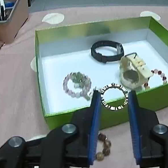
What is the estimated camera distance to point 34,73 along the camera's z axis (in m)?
0.360

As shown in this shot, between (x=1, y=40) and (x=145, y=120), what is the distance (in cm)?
43.7

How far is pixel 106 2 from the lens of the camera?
1655mm

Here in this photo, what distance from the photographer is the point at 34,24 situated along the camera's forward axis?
49.1 centimetres

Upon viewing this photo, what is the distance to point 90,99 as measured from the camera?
31.0cm

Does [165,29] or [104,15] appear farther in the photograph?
[104,15]

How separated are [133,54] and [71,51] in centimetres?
14.8

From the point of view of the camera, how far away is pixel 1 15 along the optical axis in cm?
40.4

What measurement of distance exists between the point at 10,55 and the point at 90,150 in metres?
0.385

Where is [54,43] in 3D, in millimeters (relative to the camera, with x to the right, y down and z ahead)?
(-64, -84, 370)

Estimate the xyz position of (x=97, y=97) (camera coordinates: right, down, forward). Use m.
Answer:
(0.009, 0.009, 0.115)

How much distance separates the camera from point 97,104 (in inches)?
4.14

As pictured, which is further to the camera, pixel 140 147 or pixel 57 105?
pixel 57 105

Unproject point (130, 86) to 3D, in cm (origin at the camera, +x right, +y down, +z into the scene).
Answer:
(8.5, 0.6, 31.6)

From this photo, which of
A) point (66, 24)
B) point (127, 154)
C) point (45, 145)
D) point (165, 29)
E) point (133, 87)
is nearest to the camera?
point (45, 145)

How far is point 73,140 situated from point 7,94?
28.1cm

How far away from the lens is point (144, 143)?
0.233 ft

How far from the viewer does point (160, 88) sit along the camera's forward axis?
23.2 centimetres

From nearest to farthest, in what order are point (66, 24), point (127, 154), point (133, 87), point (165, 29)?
point (127, 154)
point (133, 87)
point (165, 29)
point (66, 24)

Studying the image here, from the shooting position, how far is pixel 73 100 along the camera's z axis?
1.013ft

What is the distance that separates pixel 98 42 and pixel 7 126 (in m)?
0.263

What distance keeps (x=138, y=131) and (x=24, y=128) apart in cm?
23.6
